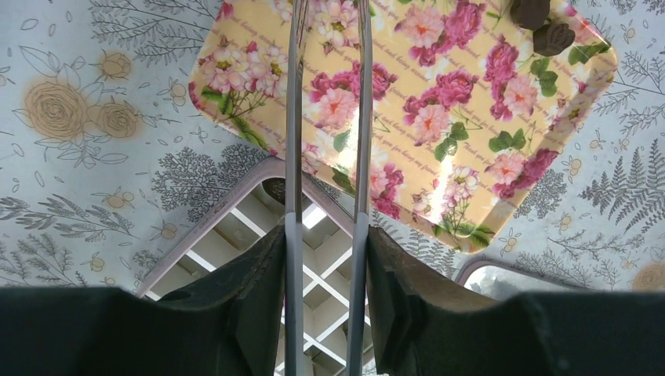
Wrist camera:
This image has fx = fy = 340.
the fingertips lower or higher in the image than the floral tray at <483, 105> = lower
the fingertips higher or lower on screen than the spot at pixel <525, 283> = higher
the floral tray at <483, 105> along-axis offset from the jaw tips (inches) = 6.3
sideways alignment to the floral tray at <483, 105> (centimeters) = right by 13.0
